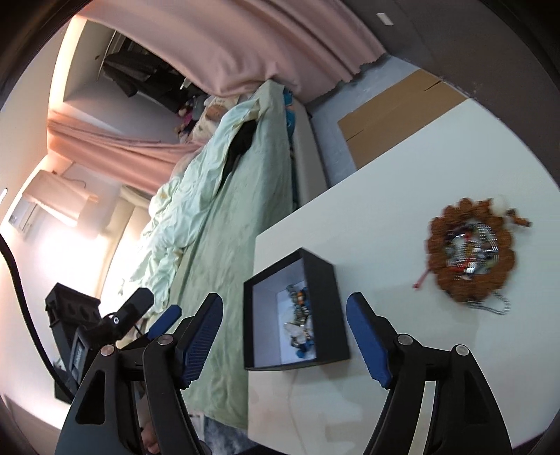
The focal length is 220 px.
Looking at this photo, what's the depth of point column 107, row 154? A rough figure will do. 59 inches.
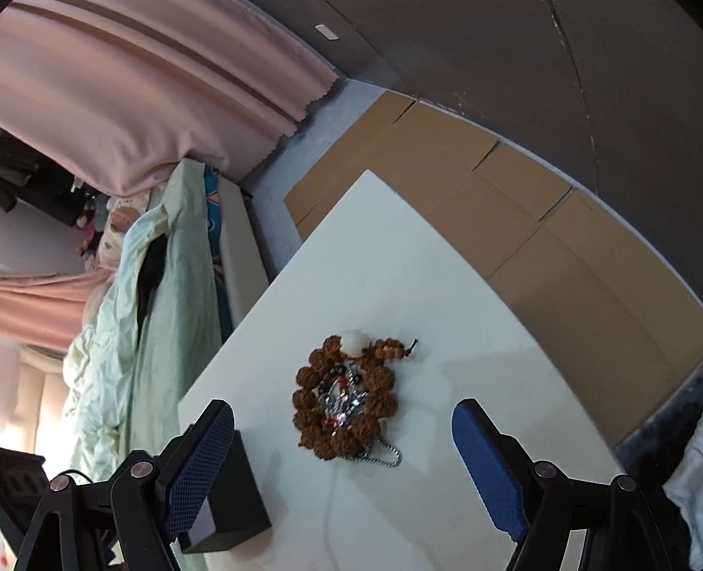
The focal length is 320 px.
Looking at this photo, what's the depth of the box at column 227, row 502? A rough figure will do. 9 inches.
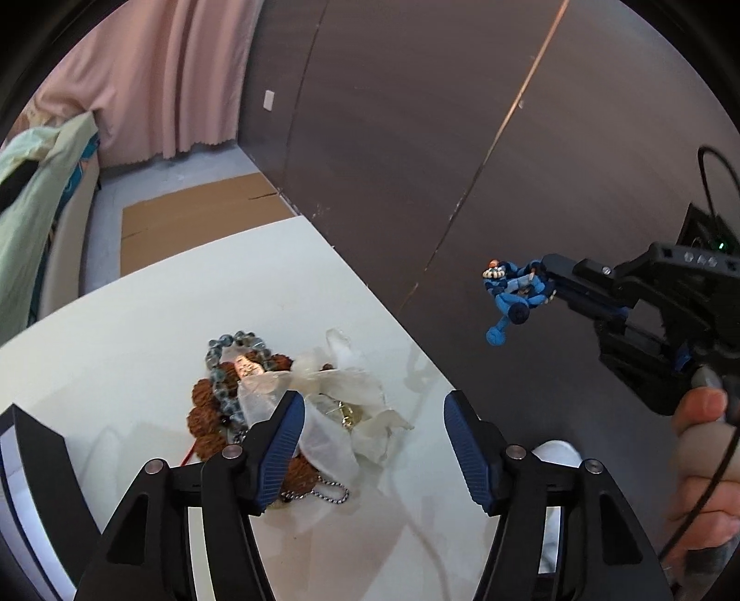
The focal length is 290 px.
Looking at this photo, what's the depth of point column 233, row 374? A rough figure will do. 6 inches.
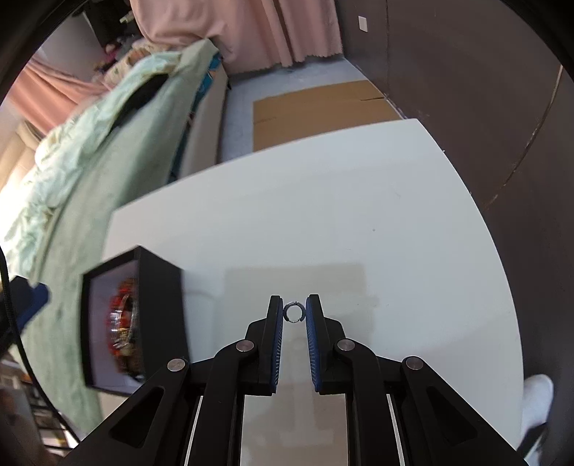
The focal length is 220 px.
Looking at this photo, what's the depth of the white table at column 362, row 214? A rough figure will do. 7 inches.
